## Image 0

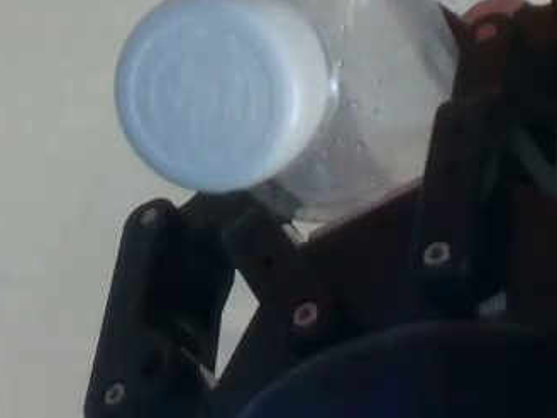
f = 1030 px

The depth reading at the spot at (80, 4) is 46 centimeters.
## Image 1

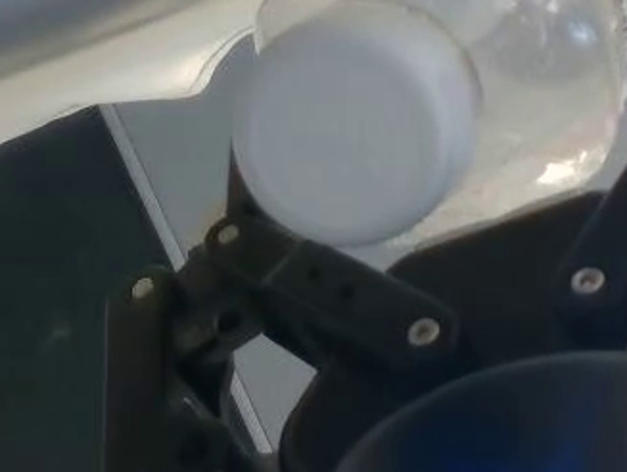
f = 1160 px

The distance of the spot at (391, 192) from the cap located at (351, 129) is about 1 centimeter.
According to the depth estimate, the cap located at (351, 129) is 15 centimeters from the camera.
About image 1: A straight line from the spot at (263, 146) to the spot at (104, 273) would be 113 centimeters long.
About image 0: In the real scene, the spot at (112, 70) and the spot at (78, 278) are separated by 14 centimeters, point to point.
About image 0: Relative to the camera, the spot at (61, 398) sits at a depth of 65 centimeters.
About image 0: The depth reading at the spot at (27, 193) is 52 centimeters.
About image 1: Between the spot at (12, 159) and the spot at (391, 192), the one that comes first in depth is the spot at (391, 192).
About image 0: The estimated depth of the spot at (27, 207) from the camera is 52 centimeters.
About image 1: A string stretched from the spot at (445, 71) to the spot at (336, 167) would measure 2 centimeters.
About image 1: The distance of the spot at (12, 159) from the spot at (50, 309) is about 16 centimeters.
